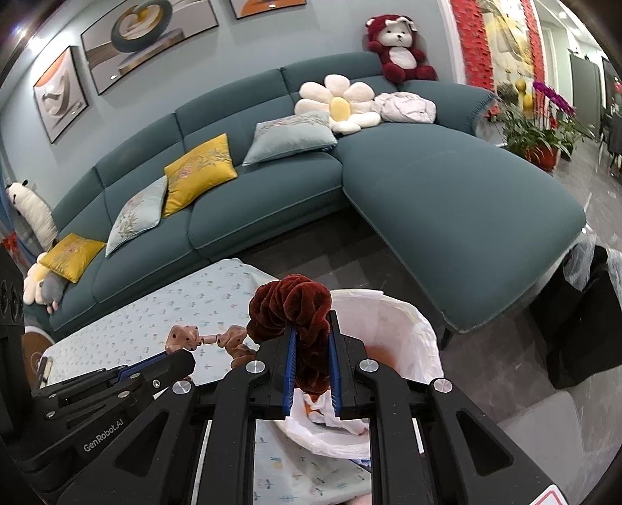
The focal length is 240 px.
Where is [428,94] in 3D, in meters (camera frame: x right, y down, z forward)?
(0.697, -0.998, 1.065)

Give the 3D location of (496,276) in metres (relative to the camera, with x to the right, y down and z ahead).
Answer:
(0.395, 0.032, 0.407)

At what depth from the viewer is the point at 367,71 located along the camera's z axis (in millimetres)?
1206

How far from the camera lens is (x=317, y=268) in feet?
3.581

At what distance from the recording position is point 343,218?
1.290 m

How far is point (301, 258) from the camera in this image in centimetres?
115.8

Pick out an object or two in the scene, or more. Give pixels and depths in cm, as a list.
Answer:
- dark red scrunchie (296, 307): 10.6 cm

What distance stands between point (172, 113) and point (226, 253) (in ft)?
3.365

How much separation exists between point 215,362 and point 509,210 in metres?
0.770

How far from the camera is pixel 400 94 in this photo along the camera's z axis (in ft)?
3.807

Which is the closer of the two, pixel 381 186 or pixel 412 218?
pixel 412 218

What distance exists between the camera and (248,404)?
0.205 ft

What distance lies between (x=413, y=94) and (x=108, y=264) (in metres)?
1.967

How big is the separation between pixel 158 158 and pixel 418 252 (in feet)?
4.960

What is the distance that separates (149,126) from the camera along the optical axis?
1.090 m

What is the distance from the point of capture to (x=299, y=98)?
1.221 meters

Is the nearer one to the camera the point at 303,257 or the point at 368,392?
the point at 368,392

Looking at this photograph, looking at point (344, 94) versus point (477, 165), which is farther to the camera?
point (344, 94)
